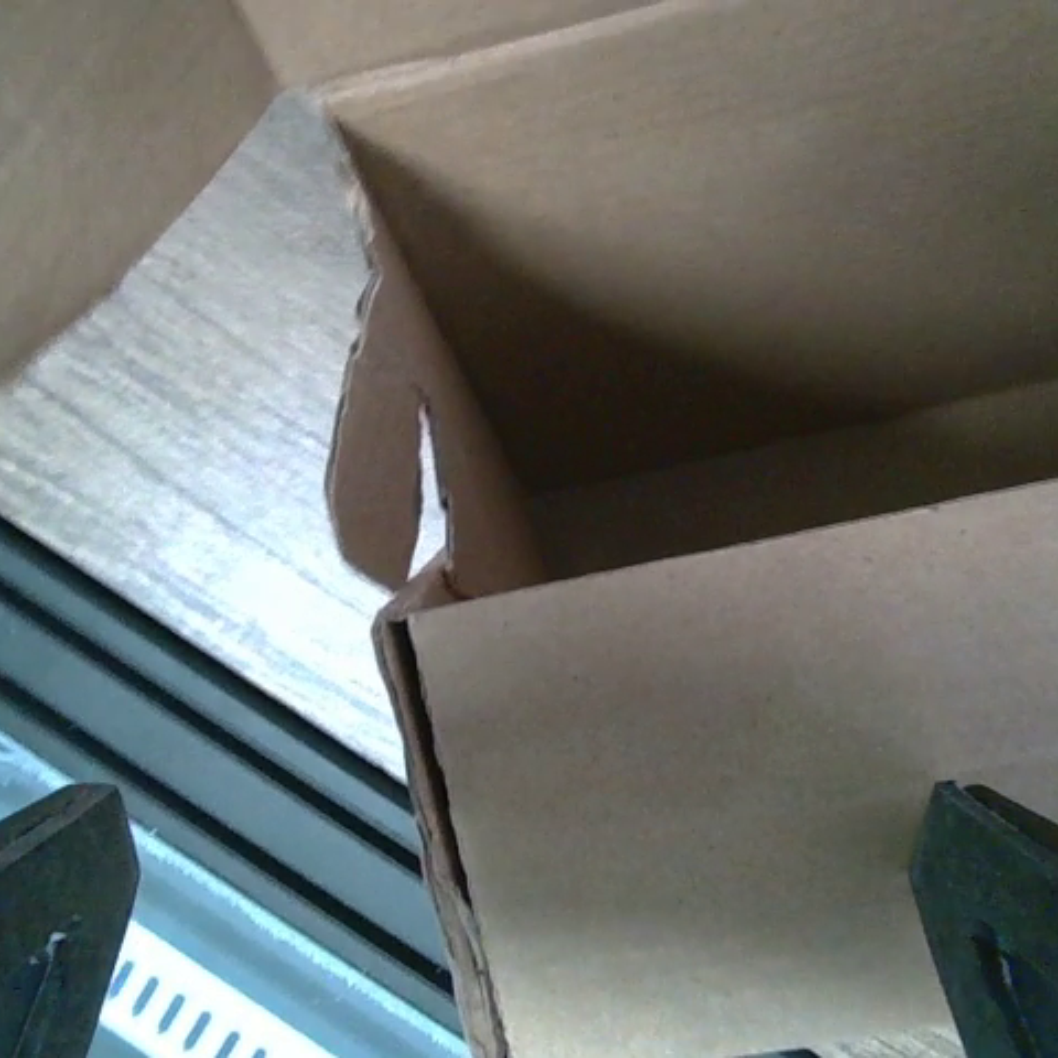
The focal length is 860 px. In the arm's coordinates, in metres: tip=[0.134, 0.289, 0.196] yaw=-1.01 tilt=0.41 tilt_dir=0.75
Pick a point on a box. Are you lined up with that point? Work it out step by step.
Box: pixel (792, 320)
Where the gripper would land: (528, 826)
Gap right in the picture ~ 0.052 m
Gap up in the picture ~ 0.079 m
Picture right, in the arm's axes = (cos(yaw), sin(yaw)) = (cos(-1.01), sin(-1.01)) = (0.532, -0.847)
Picture up, in the arm's axes = (-sin(yaw), cos(yaw)) = (0.847, 0.532)
Move = gap right * picture right + gap up * picture up = 0.052 * (0.532, -0.847) + 0.079 * (0.847, 0.532) = (0.095, -0.002) m
Target = tip + move = (0.134, 0.289) + (0.095, -0.002) = (0.229, 0.287) m
Distance to move = sqrt(0.095**2 + (-0.002)**2) = 0.095 m
Lined up (within 0.02 m)? 0.095 >= 0.02, so no
